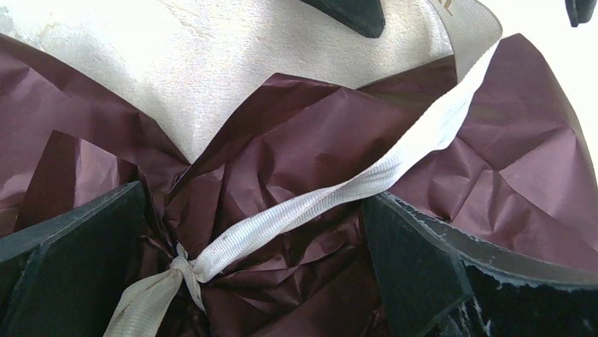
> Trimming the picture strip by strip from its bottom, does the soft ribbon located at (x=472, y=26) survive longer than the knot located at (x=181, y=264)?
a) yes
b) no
a)
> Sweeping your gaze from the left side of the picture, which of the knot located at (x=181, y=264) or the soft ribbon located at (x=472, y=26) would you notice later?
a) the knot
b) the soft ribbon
b)
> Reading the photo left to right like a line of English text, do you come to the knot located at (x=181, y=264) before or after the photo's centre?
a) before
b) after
a)
